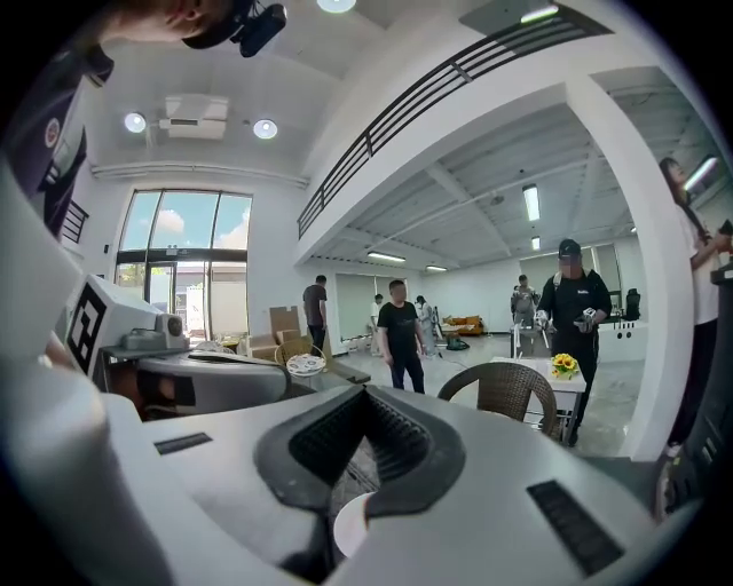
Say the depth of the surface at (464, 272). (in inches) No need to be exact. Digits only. 205
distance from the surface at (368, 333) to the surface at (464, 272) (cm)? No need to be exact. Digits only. 370
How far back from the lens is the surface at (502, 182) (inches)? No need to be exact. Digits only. 66
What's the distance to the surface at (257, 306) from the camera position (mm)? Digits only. 3539
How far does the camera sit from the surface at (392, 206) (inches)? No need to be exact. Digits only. 94
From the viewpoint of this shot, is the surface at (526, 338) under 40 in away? no
